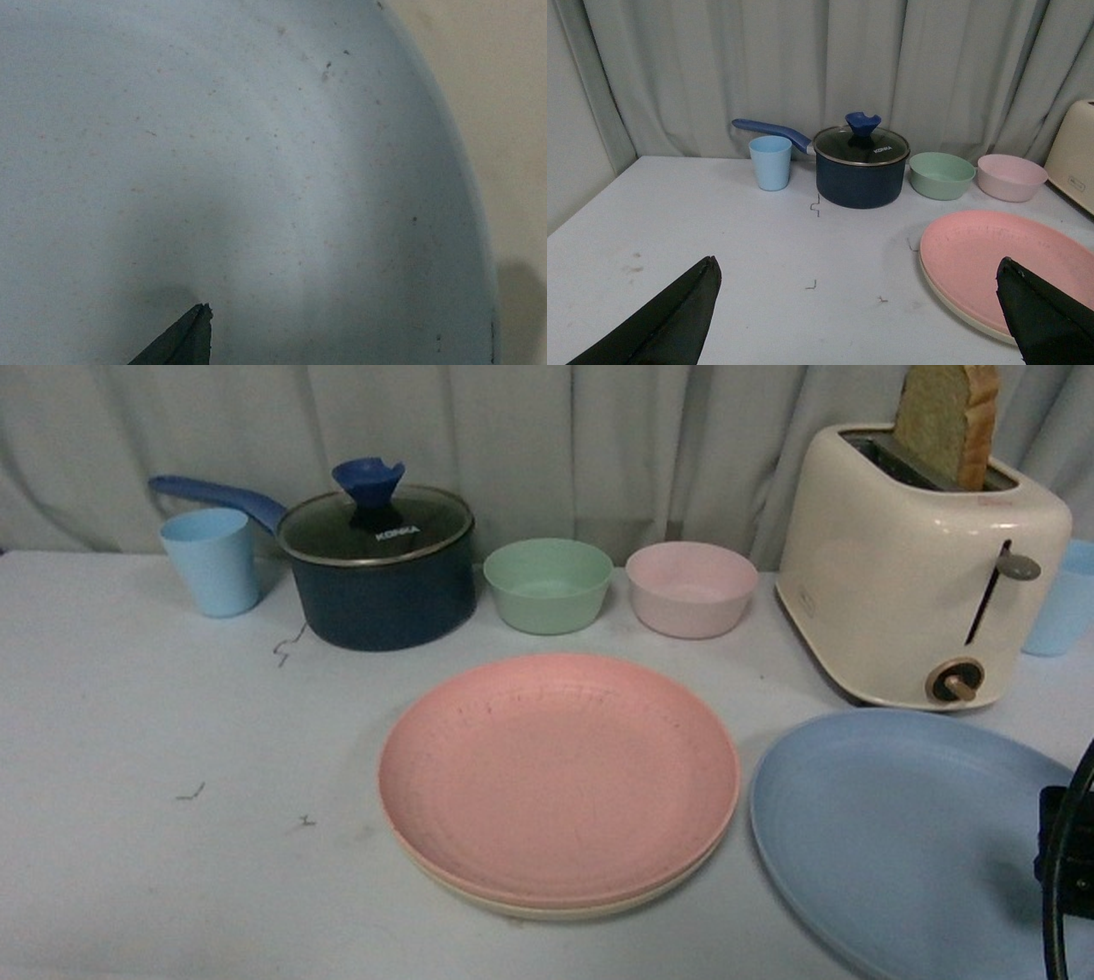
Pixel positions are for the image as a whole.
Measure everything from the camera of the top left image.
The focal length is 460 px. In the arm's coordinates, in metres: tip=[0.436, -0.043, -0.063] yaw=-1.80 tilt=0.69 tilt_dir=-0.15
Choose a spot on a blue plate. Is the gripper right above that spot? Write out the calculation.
Blue plate: pixel (203, 152)
Spot straight below the gripper: (378, 306)
Gap right in the picture ≈ -0.042 m
Gap up in the picture ≈ 0.036 m
Picture right, in the arm's axes = (cos(yaw), sin(yaw)) = (cos(-1.80), sin(-1.80)) = (-0.227, -0.974)
Picture up, in the arm's axes = (-sin(yaw), cos(yaw)) = (0.974, -0.227)
Move = gap right · picture right + gap up · picture up = -0.042 · (-0.227, -0.974) + 0.036 · (0.974, -0.227) = (0.045, 0.033) m
Target = tip + move = (0.436, -0.043) + (0.045, 0.033) = (0.481, -0.010) m
Distance to move = √(0.045² + 0.033²) = 0.056 m
Lined up (within 0.02 m)? 0.056 ≥ 0.02, so no
